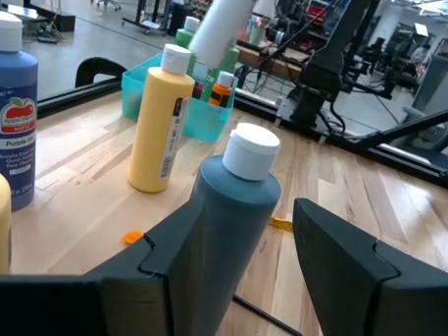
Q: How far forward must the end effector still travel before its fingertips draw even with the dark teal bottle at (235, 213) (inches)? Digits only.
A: 2
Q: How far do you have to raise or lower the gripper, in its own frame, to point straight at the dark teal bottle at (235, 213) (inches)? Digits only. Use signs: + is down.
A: 1
